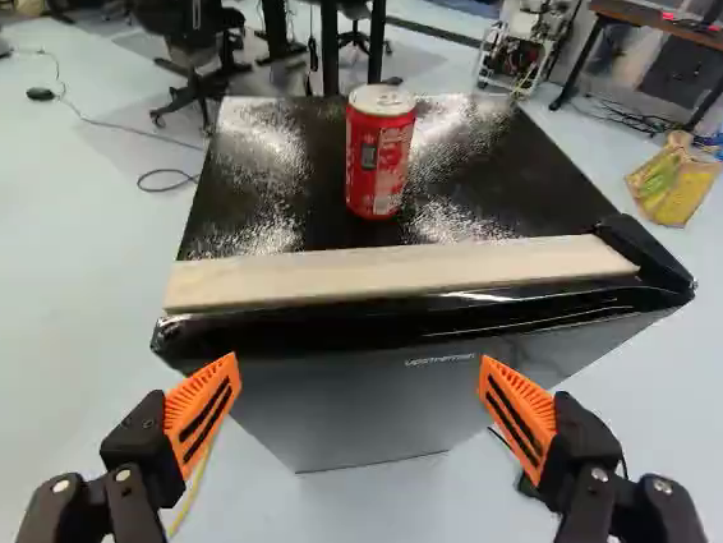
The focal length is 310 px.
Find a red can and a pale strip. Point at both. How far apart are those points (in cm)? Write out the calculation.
Red can: pixel (381, 160), depth ≈ 25.8 cm
Pale strip: pixel (397, 272), depth ≈ 27.6 cm
Offset in the image plane ≈ 9.5 cm
Depth offset = 27.6 - 25.8 = 1.8 cm
Straight-line distance = √(offset in the image plane² + depth offset²) = √(9.5² + 1.8²) = 9.7 cm
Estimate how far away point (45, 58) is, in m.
2.571
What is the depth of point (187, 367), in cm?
25.7
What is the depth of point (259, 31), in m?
3.045
